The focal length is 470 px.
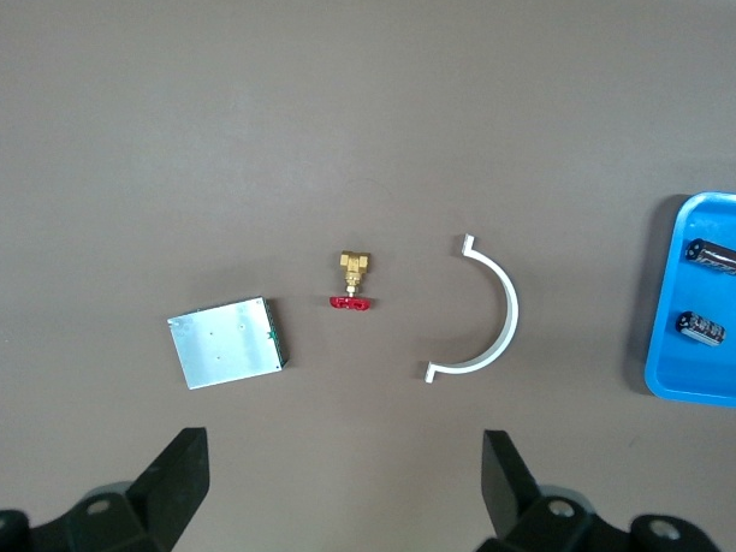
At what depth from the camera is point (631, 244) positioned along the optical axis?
593mm

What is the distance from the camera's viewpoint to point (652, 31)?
555mm

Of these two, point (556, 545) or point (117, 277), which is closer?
point (556, 545)

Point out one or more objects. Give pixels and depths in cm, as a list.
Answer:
- metal plate (226, 342): 60.1 cm
- white curved clamp (512, 309): 58.9 cm
- brass valve (350, 279): 59.2 cm

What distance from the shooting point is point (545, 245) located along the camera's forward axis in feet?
1.965

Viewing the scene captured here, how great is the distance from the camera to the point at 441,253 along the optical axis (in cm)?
60.7

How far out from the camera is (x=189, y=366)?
23.97 inches

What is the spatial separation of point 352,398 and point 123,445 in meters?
0.343

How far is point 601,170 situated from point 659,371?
0.900 feet

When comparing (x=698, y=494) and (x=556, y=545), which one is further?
(x=698, y=494)

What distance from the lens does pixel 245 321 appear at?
0.596 meters

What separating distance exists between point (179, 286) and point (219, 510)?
0.333m

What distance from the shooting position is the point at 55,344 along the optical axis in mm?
655

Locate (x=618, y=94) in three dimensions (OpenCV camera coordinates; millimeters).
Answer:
(309, -224, 567)

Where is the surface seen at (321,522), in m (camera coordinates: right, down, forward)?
(-0.067, 0.358, 0.671)

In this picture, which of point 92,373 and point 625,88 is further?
point 92,373

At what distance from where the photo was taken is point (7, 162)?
0.622 metres

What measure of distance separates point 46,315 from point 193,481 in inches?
25.35
